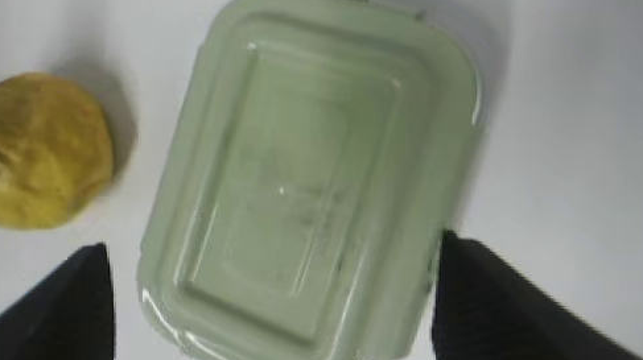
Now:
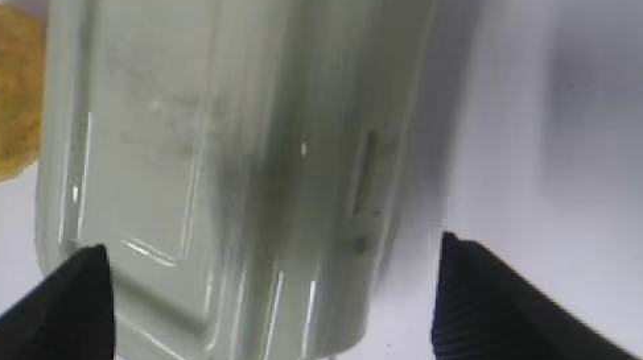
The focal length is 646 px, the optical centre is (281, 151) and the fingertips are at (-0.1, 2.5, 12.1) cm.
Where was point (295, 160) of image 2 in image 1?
[397, 233]
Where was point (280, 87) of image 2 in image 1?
[392, 188]
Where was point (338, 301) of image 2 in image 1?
[409, 324]
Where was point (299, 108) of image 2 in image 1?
[402, 202]
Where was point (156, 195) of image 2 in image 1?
[275, 250]
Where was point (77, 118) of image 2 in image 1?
[208, 193]
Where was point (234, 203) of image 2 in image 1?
[347, 259]
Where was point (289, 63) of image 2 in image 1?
[400, 175]
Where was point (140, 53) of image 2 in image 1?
[275, 155]
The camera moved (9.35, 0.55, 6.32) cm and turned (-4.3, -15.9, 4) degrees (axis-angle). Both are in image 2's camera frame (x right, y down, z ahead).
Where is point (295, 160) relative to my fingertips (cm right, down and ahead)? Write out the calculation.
Match in image 1: (397, 233)
Lens distortion: small
Without the rotation = (397, 233) rotated by (4.3, 15.9, -4) degrees = (600, 174)
Parallax in x = 600 - 295 = 305 px
Pixels from centre = 600 - 281 = 319 px
Depth = (focal length * move right - pixels from centre * move ahead) / parallax = (646 * 9.35 - 319 * 6.32) / 305 = (6040.1 - 2016.08) / 305 = 4024.02 / 305 = 13.2 cm
Right of the camera = (x - centre x) * depth / focal length = (295 - 281) * 13.2 / 646 = 0.3 cm
Down from the camera = (y - centre y) * depth / focal length = (160 - 151) * 13.2 / 646 = 0.2 cm
From the fingertips = (right, down, depth) - fingertips = (0.3, 0.2, 13.2) - (-0.1, 2.5, 12.1) = (0.4, -2.3, 1.1) cm
Between the fingers? no
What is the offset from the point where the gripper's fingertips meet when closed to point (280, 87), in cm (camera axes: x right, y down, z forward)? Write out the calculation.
Match in image 1: (392, 188)
Lens distortion: small
Without the rotation = (392, 188) rotated by (4.3, 15.9, -4) degrees = (592, 125)
Parallax in x = 592 - 280 = 312 px
Pixels from centre = 592 - 281 = 311 px
Depth = (focal length * move right - pixels from centre * move ahead) / parallax = (646 * 9.35 - 311 * 6.32) / 312 = (6040.1 - 1965.52) / 312 = 4074.58 / 312 = 13.1 cm
Right of the camera = (x - centre x) * depth / focal length = (280 - 281) * 13.1 / 646 = 0.0 cm
Down from the camera = (y - centre y) * depth / focal length = (87 - 151) * 13.1 / 646 = -1.3 cm
From the fingertips = (right, down, depth) - fingertips = (0.0, -1.3, 13.1) - (-0.1, 2.5, 12.1) = (0.1, -3.8, 1.0) cm
Between the fingers? no
